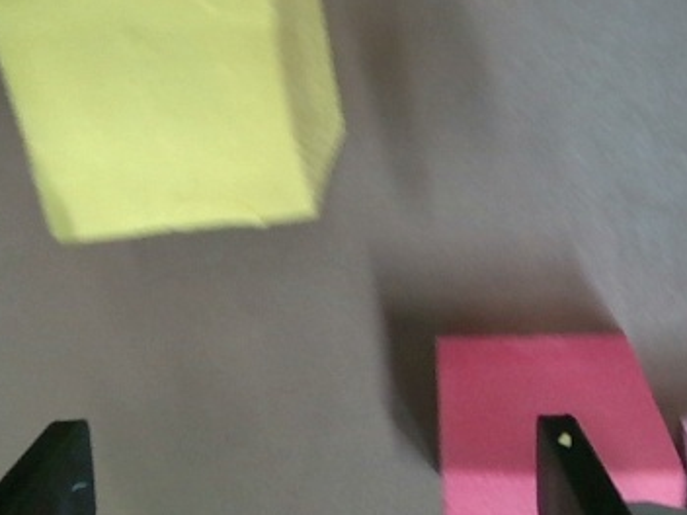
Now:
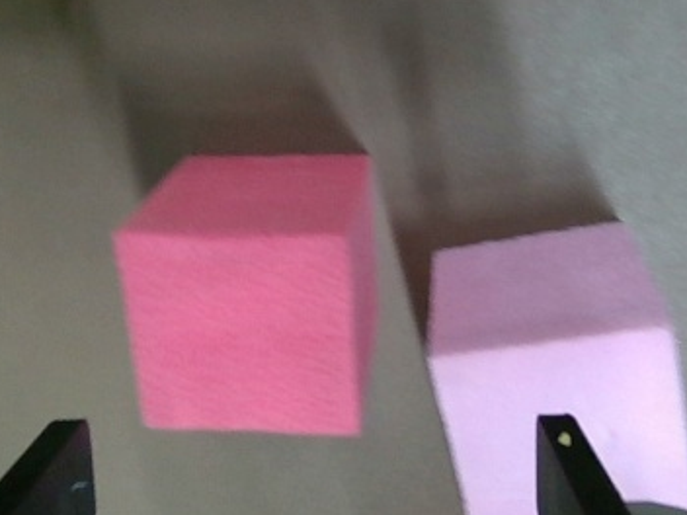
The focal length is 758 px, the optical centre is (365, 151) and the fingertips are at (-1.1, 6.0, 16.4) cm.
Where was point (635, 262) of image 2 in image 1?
out of view
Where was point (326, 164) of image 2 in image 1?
[588, 344]
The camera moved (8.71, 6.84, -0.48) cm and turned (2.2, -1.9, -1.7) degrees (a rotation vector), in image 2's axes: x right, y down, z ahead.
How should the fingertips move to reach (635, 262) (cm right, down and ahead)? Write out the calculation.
In image 1: out of view, so can't triangulate
Depth ≈ 21.1 cm
Right of the camera = (x - centre x) × depth / focal length = (635 - 365) × 21.1 / 758 = 7.5 cm
Down from the camera = (y - centre y) × depth / focal length = (262 - 151) × 21.1 / 758 = 3.1 cm
From the fingertips = (right, down, depth) - fingertips = (7.5, 3.1, 21.1) - (-1.1, 6.0, 16.4) = (8.6, -2.9, 4.7) cm
Between the fingers? no
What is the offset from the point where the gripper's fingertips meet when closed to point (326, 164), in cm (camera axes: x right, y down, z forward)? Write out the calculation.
In image 1: (588, 344)
Lens distortion: small
Corrected for the turn = (588, 344) rotated by (-2.2, 1.9, 1.7) degrees = (612, 385)
Disparity in x = 612 - 326 = 286 px
Pixels from centre = 612 - 365 = 247 px
Depth = (focal length × move right - pixels from centre × move ahead) / disparity = (758 × 8.71 - 247 × (-0.48)) / 286 = (6602.18 - (-118.56)) / 286 = 6720.74 / 286 = 23.5 cm
Right of the camera = (x - centre x) × depth / focal length = (326 - 365) × 23.5 / 758 = -1.2 cm
Down from the camera = (y - centre y) × depth / focal length = (164 - 151) × 23.5 / 758 = 0.4 cm
From the fingertips = (right, down, depth) - fingertips = (-1.2, 0.4, 23.5) - (-1.1, 6.0, 16.4) = (-0.1, -5.6, 7.1) cm
Between the fingers? no
